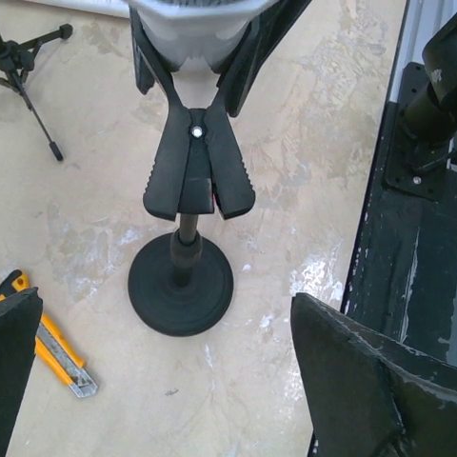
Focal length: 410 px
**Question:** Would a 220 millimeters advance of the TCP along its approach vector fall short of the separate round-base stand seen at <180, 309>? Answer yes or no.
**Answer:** no

